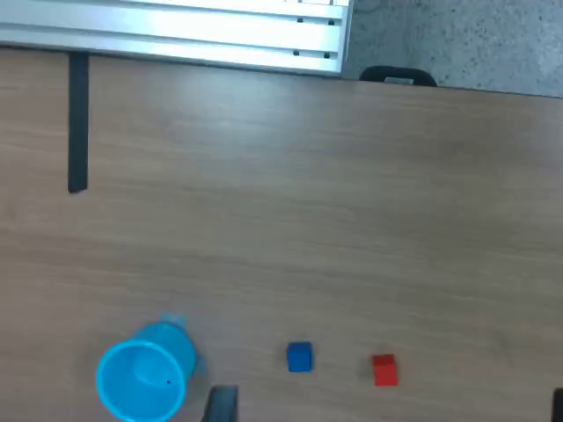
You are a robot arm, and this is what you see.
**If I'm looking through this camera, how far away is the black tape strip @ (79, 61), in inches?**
23.5 in

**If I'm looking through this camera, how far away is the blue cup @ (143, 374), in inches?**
26.0 in

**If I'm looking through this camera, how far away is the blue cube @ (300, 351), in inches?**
24.0 in

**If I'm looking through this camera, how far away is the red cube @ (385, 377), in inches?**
23.7 in

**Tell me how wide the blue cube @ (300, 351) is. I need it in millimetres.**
29 mm

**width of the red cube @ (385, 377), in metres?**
0.027 m

